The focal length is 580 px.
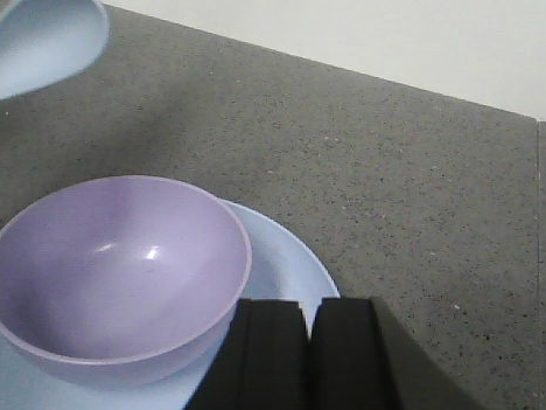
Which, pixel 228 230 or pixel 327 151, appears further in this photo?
pixel 327 151

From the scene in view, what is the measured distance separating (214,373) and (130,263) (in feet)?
0.946

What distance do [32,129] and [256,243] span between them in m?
0.234

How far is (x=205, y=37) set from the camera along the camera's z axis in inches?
25.76

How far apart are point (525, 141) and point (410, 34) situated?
0.519ft

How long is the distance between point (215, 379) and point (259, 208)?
353 mm

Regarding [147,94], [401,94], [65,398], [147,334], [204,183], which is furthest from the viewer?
[401,94]

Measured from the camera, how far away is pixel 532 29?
536 mm

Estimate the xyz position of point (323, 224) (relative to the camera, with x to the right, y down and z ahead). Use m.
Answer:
(0.038, 0.015, 0.433)

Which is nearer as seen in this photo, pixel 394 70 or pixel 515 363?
pixel 515 363

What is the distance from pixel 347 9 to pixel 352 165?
19.4cm

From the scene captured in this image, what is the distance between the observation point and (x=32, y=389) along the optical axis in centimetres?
31.0

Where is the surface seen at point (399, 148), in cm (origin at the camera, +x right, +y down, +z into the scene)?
(11.5, -5.1, 51.9)

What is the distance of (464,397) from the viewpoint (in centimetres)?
7.9

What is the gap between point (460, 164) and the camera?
511 millimetres

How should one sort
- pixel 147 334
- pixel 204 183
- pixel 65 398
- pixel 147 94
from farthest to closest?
pixel 147 94
pixel 204 183
pixel 147 334
pixel 65 398

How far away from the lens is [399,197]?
0.465 meters

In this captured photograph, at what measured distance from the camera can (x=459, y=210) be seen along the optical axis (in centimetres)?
46.1

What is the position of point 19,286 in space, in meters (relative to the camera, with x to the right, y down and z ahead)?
(-0.134, 0.043, 0.321)

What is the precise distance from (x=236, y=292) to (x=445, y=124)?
34.8 cm

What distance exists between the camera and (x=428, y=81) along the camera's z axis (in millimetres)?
604

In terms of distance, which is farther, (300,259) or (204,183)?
(204,183)

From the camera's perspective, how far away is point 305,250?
1.212ft
